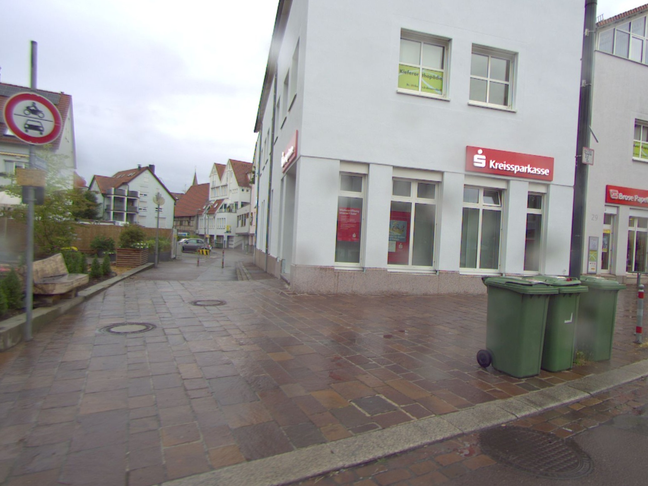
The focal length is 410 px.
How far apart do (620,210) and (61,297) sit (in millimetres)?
18617

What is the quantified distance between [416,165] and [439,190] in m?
0.94

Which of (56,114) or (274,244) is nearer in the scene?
(56,114)

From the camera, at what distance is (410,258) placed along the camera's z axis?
11378mm

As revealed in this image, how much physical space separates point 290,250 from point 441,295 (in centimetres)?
423

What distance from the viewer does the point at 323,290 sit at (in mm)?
10203

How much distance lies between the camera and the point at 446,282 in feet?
36.0

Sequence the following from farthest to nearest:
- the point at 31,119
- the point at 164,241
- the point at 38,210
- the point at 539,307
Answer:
the point at 164,241 > the point at 38,210 > the point at 31,119 > the point at 539,307

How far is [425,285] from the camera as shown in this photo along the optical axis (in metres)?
10.9

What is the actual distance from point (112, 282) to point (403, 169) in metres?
7.86

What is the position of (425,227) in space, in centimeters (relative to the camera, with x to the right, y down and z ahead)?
(285, -42, 1132)

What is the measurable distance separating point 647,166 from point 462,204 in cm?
1080

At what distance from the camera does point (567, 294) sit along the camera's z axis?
15.6 feet

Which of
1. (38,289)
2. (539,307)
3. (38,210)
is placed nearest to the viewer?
(539,307)

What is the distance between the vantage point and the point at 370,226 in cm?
1052

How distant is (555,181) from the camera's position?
11775mm

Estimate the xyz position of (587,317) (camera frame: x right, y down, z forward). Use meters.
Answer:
(3.46, 0.94, 5.15)

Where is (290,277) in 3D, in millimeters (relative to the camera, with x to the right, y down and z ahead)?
(-816, 822, 10052)

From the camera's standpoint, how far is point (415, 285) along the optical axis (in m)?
10.8

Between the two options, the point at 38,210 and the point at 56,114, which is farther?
the point at 38,210

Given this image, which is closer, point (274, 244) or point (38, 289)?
point (38, 289)

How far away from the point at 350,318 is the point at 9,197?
20859mm

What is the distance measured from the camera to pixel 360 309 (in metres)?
10.5
